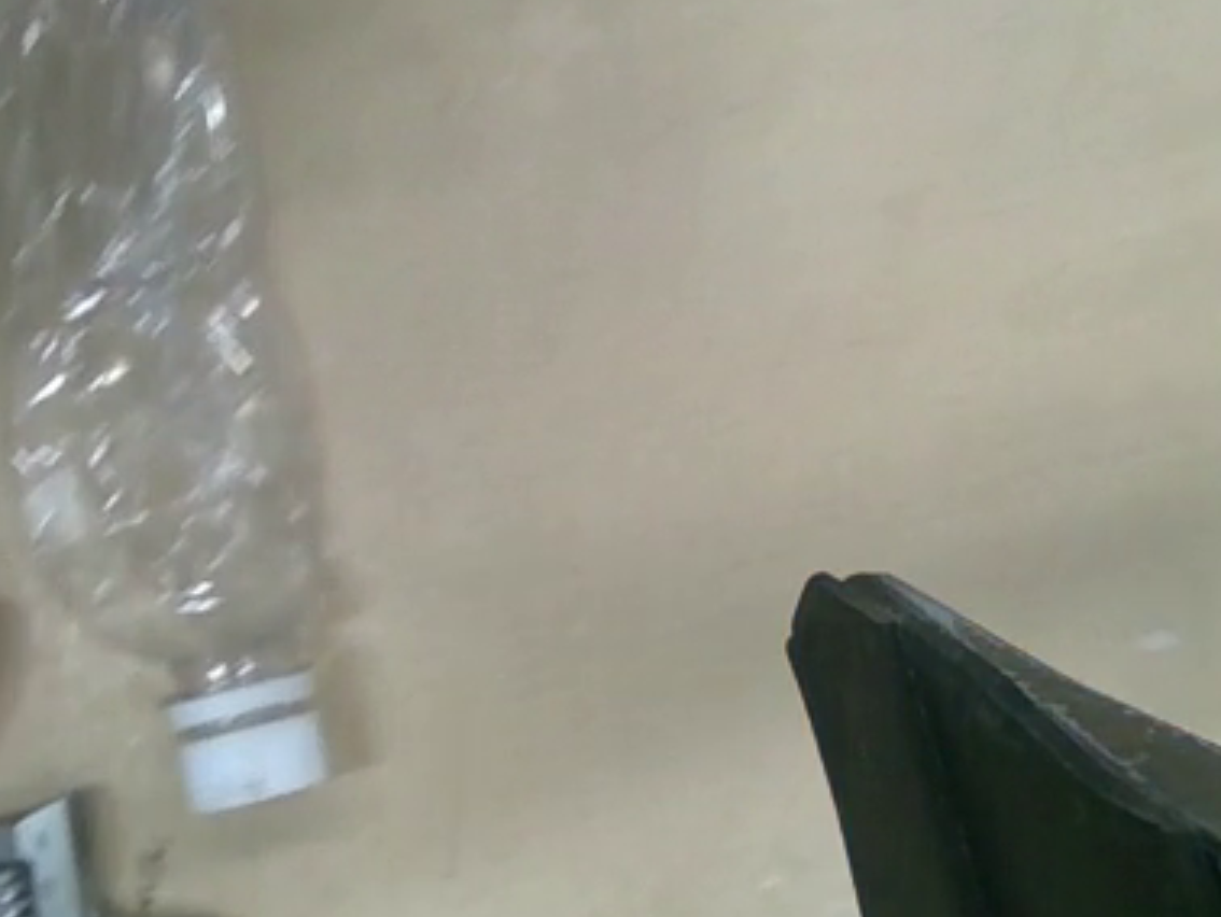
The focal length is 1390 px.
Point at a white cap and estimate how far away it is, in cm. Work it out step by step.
Pixel: (250, 757)
Opposite edges: (181, 759), (316, 728)
Span in the image = √((316 - 181)² + (759 - 728)²) = 139 px
True span ≈ 2.8 cm
Depth = focal length × true span / span in the image = 1390 × 2.8 / 139 = 28.0 cm
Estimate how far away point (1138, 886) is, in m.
0.08
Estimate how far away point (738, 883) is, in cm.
30.6
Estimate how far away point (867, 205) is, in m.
0.32
